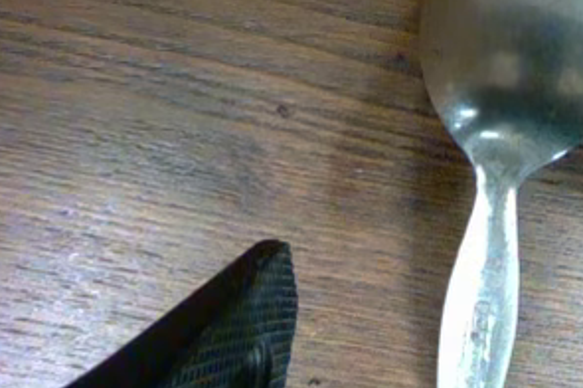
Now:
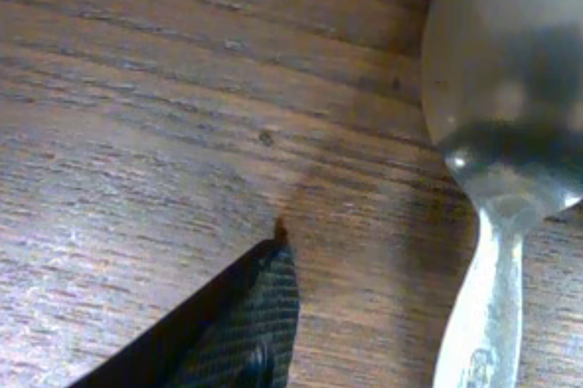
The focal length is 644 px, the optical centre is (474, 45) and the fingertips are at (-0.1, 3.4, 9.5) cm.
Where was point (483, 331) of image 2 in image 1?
[483, 283]
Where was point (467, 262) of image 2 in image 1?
[466, 222]
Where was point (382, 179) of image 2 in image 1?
[389, 146]
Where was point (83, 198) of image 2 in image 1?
[119, 170]
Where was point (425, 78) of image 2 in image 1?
[425, 51]
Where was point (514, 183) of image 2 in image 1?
[508, 146]
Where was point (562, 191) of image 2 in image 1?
[551, 153]
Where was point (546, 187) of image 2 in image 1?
[536, 149]
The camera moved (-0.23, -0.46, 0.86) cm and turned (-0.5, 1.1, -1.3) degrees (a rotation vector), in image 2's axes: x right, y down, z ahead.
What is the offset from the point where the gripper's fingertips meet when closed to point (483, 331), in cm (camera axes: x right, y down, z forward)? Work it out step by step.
Same point in image 1: (483, 283)
Lens distortion: small
Corrected for the turn = (483, 283) rotated by (0.5, -1.1, 1.3) degrees = (465, 277)
Parallax in y = 277 − 331 = -54 px
Pixels from centre = 277 − 45 = 232 px
Depth = (focal length × move down − pixels from centre × move ahead) ÷ parallax = (644 × (-0.46) − 232 × 0.86) ÷ (-54) = (-296.24 − 199.52) ÷ (-54) = -495.76 ÷ (-54) = 9.2 cm
Right of the camera = (x − centre x) × depth ÷ focal length = (483 − 474) × 9.2 ÷ 644 = 0.1 cm
Down from the camera = (y − centre y) × depth ÷ focal length = (331 − 45) × 9.2 ÷ 644 = 4.1 cm
From the fingertips = (right, down, depth) − fingertips = (0.1, 4.1, 9.2) − (-0.1, 3.4, 9.5) = (0.2, 0.7, -0.3) cm
Between the fingers? yes
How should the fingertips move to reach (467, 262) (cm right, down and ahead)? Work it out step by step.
Same point in image 1: (466, 222)
Lens distortion: small
Corrected for the turn = (466, 222) rotated by (0.5, -1.1, 1.3) degrees = (450, 216)
Parallax in y = 216 − 262 = -46 px
Pixels from centre = 216 − 45 = 171 px
Depth = (focal length × move down − pixels from centre × move ahead) ÷ parallax = (644 × (-0.46) − 171 × 0.86) ÷ (-46) = (-296.24 − 147.06) ÷ (-46) = -443.3 ÷ (-46) = 9.6 cm
Right of the camera = (x − centre x) × depth ÷ focal length = (467 − 474) × 9.6 ÷ 644 = -0.1 cm
Down from the camera = (y − centre y) × depth ÷ focal length = (262 − 45) × 9.6 ÷ 644 = 3.2 cm
From the fingertips = (right, down, depth) − fingertips = (-0.1, 3.2, 9.6) − (-0.1, 3.4, 9.5) = (0.0, -0.2, 0.1) cm
Between the fingers? yes
